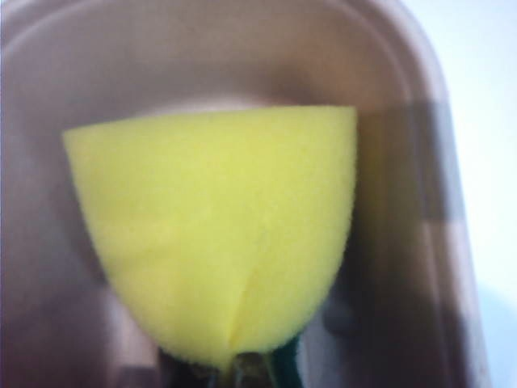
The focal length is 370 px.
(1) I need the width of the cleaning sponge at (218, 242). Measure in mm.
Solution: Somewhere near 62 millimetres.
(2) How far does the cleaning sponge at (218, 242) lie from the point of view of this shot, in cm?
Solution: I'd estimate 8.0 centimetres.
